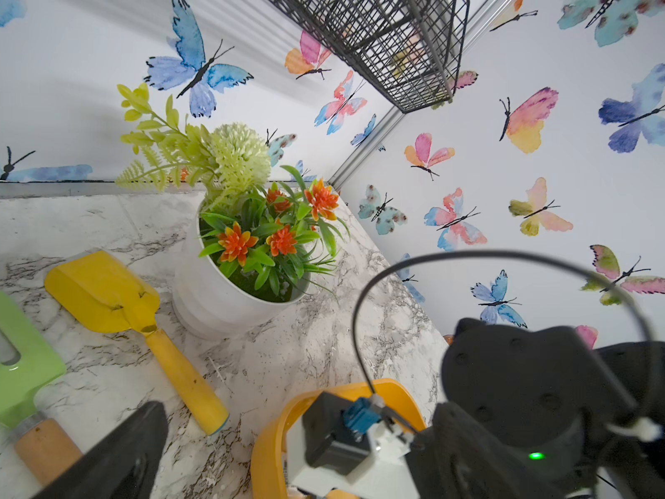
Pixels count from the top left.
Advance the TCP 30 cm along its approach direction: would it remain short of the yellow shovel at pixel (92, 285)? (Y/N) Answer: N
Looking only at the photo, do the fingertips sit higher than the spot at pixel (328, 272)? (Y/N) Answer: N.
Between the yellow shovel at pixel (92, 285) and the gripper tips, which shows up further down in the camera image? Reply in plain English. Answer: In the camera image, the gripper tips appear further down.
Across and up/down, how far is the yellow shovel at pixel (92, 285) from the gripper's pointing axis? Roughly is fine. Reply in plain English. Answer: Move 18 cm left and 5 cm down.
